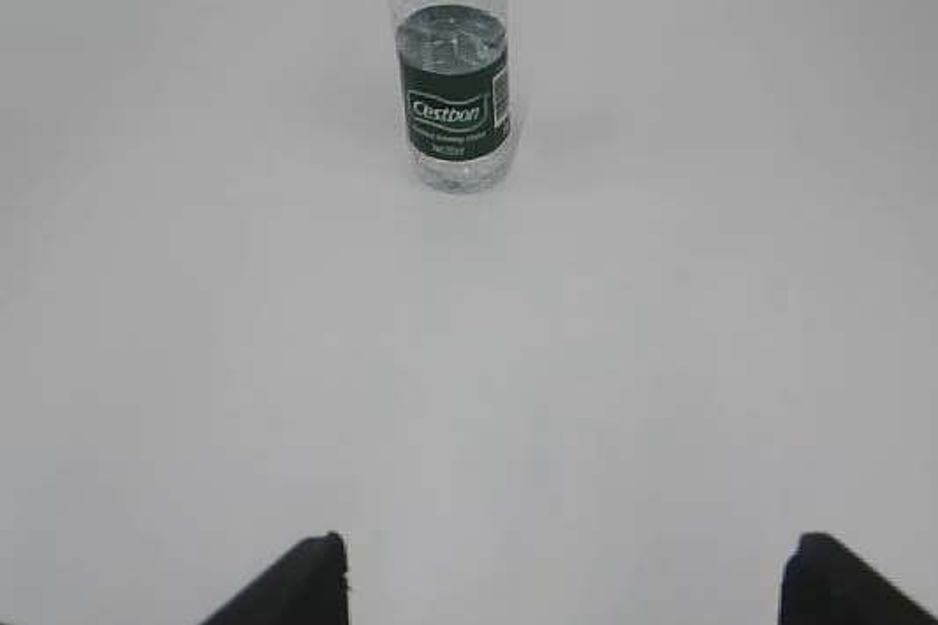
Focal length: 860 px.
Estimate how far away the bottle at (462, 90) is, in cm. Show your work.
Real size ≈ 5.7 cm
Edges: (402, 96), (511, 87)
Apparent size = √((511 − 402)² + (96 − 87)²) = 109 px
Distance = focal length × real size ÷ apparent size = 860 × 5.7 ÷ 109 = 45.0 cm
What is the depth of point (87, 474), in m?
0.380
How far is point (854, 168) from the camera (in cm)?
51.7
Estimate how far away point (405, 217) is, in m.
0.482
